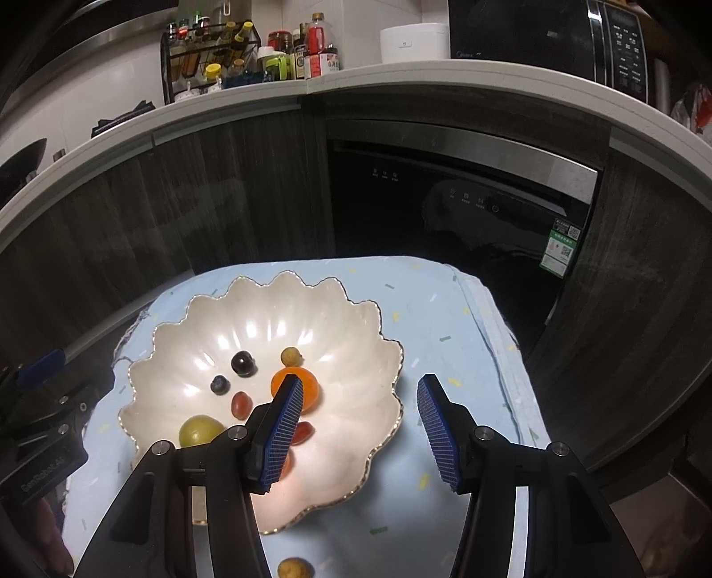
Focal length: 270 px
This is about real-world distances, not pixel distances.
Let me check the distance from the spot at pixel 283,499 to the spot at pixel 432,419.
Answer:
167 mm
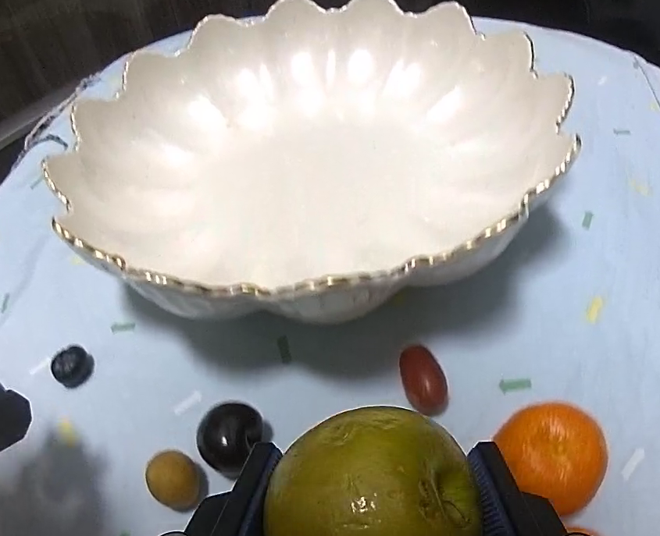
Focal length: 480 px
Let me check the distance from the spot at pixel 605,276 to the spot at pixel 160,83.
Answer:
304 mm
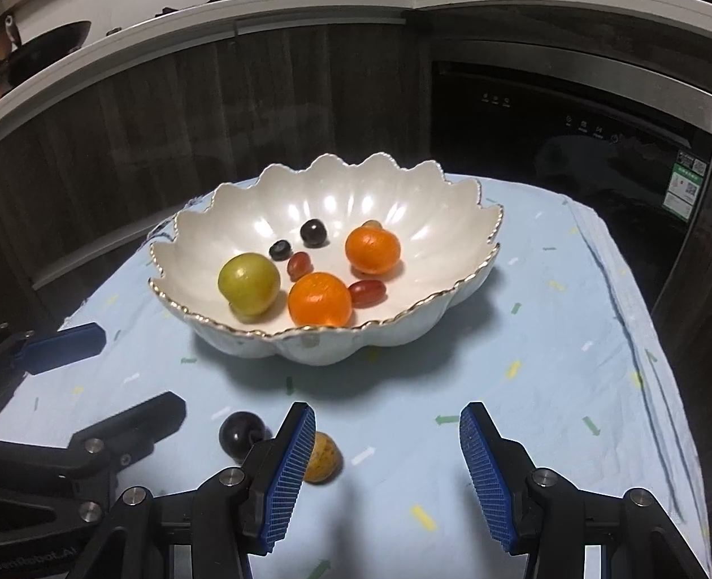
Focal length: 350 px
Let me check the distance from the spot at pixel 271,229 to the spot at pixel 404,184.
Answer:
147 mm
